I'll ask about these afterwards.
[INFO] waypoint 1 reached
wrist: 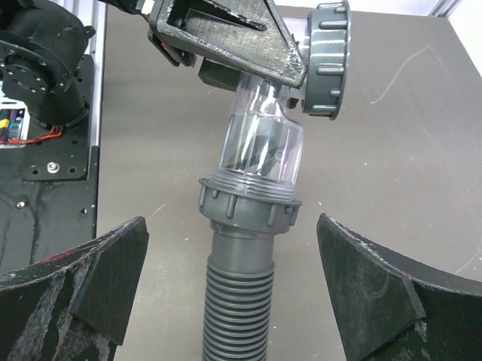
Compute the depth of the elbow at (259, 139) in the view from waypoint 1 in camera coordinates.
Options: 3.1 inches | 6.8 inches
6.8 inches
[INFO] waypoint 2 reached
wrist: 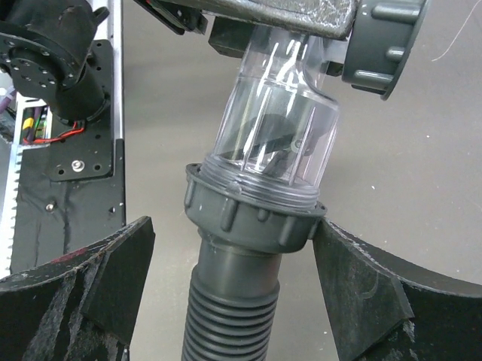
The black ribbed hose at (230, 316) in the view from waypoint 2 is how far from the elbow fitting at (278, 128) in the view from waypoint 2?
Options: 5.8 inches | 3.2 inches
3.2 inches
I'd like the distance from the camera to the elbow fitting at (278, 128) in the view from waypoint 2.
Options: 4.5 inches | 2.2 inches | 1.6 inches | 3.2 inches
4.5 inches
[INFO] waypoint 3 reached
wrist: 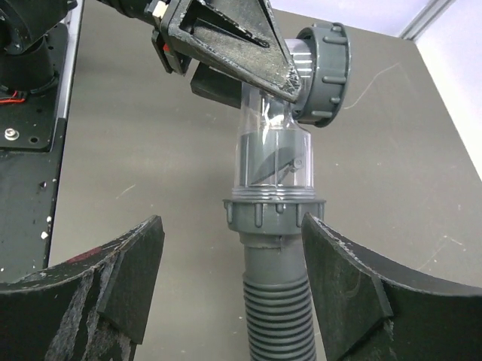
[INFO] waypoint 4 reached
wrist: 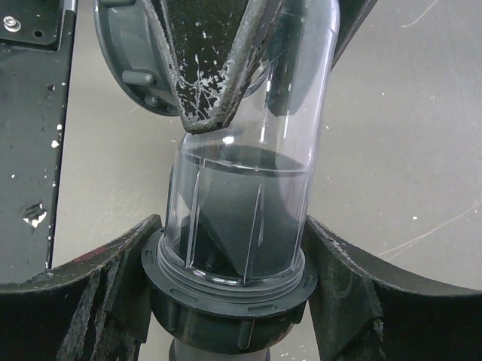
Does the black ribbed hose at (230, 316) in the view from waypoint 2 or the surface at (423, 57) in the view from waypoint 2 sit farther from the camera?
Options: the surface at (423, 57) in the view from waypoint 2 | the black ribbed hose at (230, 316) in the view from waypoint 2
the surface at (423, 57) in the view from waypoint 2
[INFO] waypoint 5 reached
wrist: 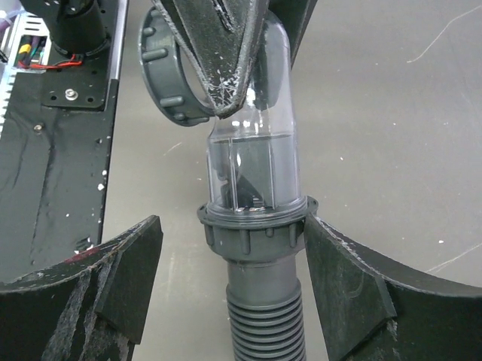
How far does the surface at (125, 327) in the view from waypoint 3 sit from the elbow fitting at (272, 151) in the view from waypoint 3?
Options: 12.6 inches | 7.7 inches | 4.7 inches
4.7 inches
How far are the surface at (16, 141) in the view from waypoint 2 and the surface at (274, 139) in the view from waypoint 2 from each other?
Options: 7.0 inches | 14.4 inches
14.4 inches
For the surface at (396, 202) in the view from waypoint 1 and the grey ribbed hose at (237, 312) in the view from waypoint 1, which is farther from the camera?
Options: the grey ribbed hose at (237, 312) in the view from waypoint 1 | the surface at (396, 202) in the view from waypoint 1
the surface at (396, 202) in the view from waypoint 1
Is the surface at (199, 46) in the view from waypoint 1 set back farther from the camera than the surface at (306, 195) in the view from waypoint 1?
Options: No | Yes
No
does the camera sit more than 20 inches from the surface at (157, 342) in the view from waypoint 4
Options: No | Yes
No
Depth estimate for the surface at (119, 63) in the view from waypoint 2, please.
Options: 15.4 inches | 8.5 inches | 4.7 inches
15.4 inches
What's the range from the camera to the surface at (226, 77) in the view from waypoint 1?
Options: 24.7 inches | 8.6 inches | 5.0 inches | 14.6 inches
8.6 inches
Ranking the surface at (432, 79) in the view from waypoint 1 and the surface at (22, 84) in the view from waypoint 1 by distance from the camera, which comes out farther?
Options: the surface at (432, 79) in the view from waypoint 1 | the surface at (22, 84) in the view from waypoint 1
the surface at (432, 79) in the view from waypoint 1
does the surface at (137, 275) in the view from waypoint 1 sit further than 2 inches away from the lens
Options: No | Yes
Yes
